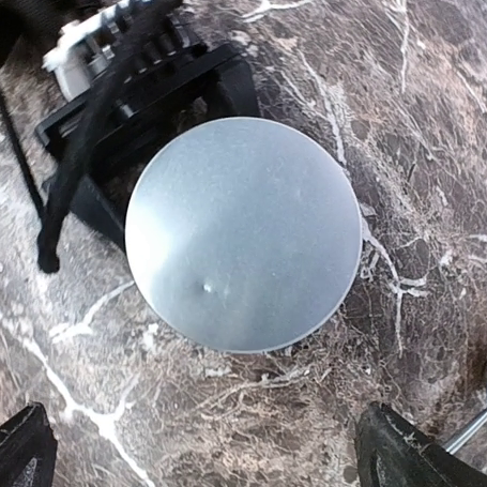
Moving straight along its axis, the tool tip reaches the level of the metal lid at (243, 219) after 2.3in.
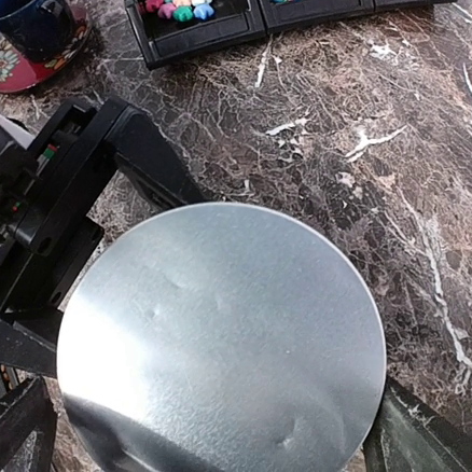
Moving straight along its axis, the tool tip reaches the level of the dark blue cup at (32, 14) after 13.1in.
